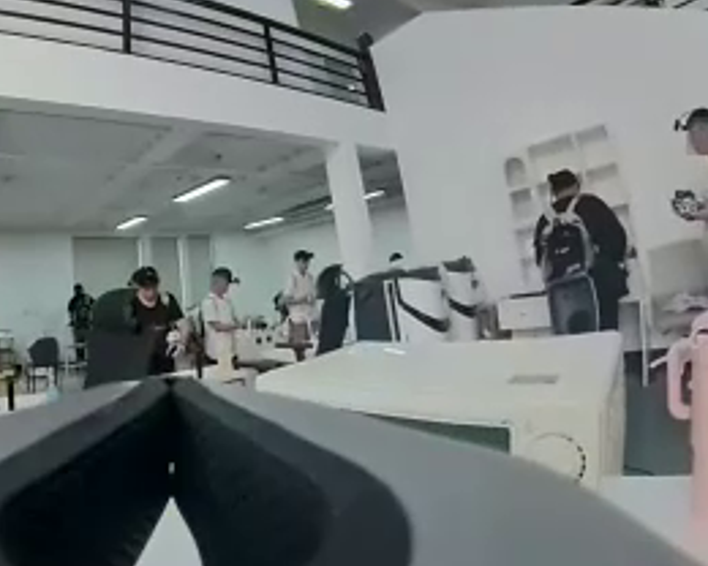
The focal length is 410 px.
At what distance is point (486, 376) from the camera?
0.507 metres

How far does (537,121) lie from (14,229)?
6.780 metres

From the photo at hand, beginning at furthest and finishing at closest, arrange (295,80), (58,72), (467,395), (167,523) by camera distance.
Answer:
(295,80) > (58,72) > (167,523) > (467,395)

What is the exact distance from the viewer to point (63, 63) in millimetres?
1846

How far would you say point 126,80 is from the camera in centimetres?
221.5

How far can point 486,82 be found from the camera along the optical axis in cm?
384.7

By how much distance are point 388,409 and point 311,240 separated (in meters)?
7.367

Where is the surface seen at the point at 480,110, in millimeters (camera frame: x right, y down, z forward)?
(1292, -1556, 3931)

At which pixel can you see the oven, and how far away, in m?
(494, 398), 0.437 m

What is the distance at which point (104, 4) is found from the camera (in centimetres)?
227.3

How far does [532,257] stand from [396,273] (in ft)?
4.220

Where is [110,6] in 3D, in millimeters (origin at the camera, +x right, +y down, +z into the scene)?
(-1760, -2164, 2313)

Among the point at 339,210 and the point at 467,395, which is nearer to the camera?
the point at 467,395

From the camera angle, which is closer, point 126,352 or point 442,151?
point 126,352

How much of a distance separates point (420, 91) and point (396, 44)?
674mm

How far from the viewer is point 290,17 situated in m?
3.917

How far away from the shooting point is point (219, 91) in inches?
111.51

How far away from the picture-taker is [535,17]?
3.462 meters
